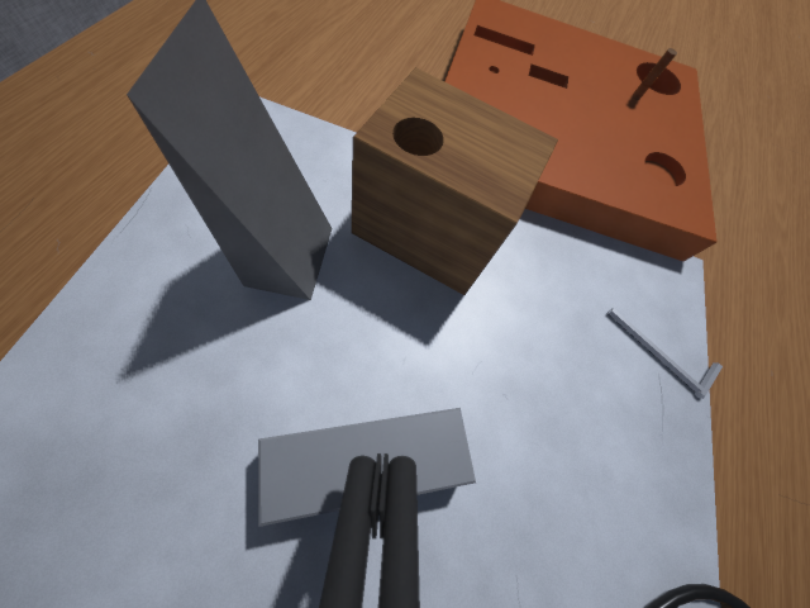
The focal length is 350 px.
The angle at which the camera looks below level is 65°.
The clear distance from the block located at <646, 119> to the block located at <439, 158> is 0.9 centimeters.
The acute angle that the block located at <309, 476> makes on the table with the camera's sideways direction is 9°.
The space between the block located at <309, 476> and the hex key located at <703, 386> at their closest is 12.6 centimeters.
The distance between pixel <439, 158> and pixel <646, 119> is 22.2 centimeters.
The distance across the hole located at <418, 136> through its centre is 2.4 centimeters.
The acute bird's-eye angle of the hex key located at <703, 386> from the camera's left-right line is 46°.
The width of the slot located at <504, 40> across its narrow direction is 1.6 centimeters.
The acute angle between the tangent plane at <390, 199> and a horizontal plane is 90°.
